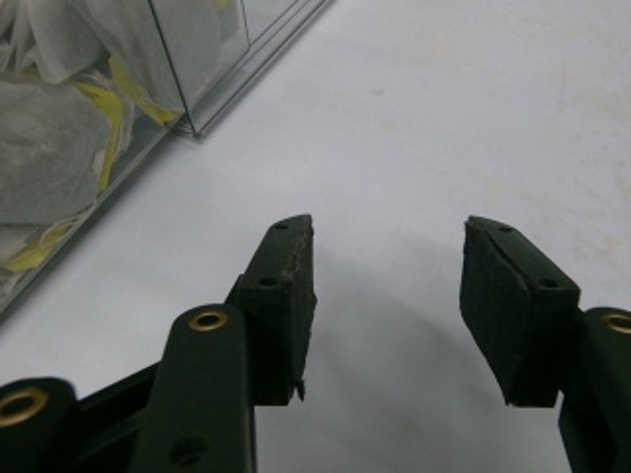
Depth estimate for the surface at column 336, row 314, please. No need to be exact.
0.12 m.
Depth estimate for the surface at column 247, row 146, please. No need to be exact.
0.16 m.
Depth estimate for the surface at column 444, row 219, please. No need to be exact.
0.14 m.
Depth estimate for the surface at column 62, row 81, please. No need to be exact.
0.12 m.
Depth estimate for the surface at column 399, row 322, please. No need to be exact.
0.12 m.
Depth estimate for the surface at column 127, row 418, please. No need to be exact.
0.06 m.
